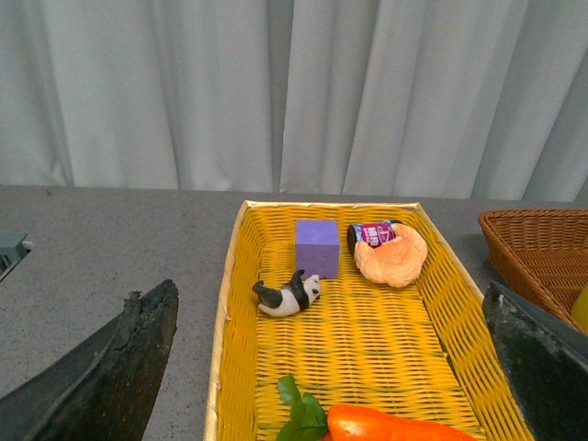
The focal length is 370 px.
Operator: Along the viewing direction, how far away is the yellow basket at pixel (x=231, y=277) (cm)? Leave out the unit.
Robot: 41.6
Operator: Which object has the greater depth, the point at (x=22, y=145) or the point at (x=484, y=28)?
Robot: point at (x=22, y=145)
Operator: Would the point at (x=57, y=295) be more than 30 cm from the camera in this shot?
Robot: Yes.
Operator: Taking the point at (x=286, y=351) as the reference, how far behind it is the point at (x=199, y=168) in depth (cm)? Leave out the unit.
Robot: 30.0
